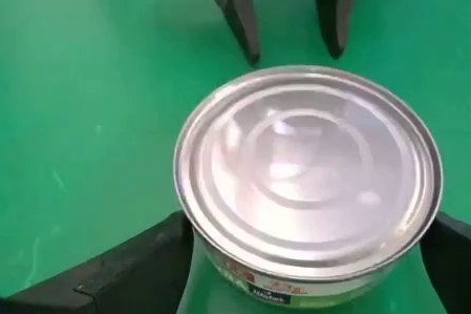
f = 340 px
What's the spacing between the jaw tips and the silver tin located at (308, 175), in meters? ~0.022 m
